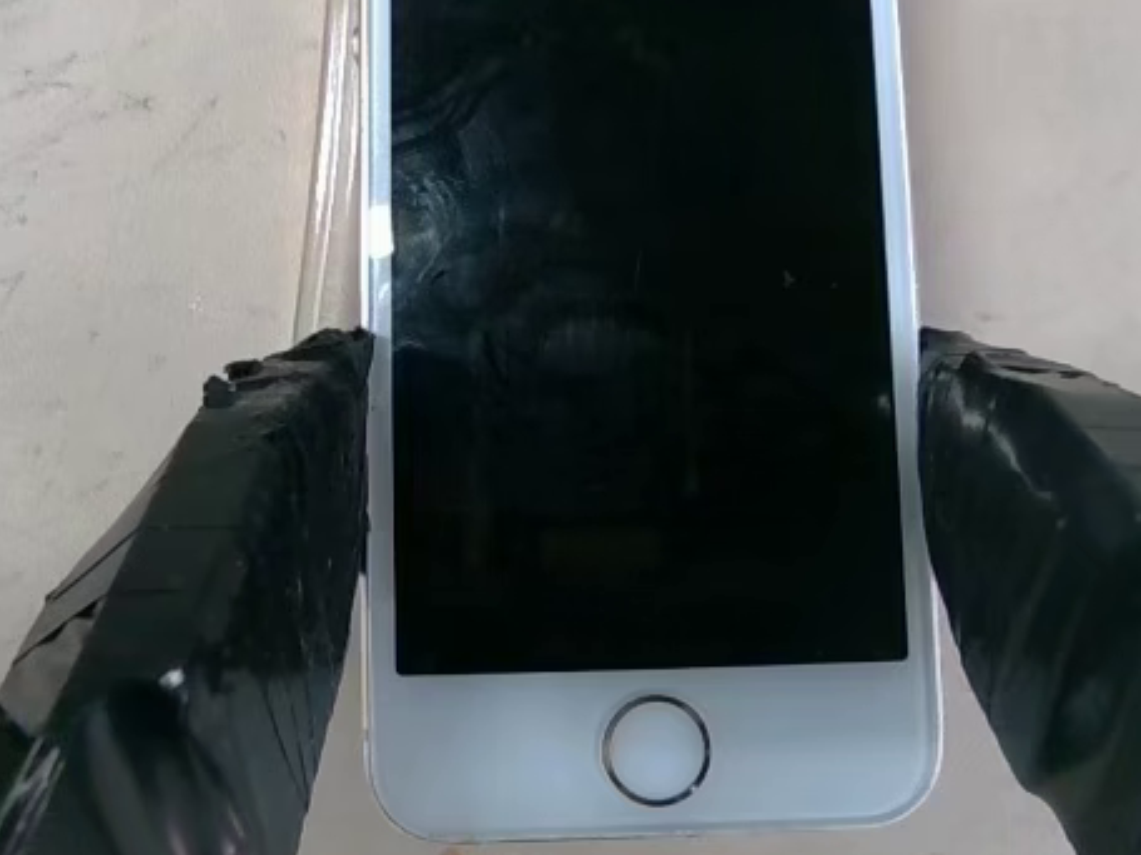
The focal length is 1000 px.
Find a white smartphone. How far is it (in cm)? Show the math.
Location: (653, 603)
Edge pixels: (364, 265), (911, 259)
Size in the image = √((911 - 364)² + (265 - 259)²) = 547 px
Physical size ≈ 5.4 cm
Distance from the camera = focal length × physical size / size in the image = 1000 × 5.4 / 547 = 9.9 cm
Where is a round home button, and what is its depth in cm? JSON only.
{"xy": [658, 740], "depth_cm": 9.2}
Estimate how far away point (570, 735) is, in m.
0.092
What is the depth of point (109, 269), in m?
0.109
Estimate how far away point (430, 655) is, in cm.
9.3
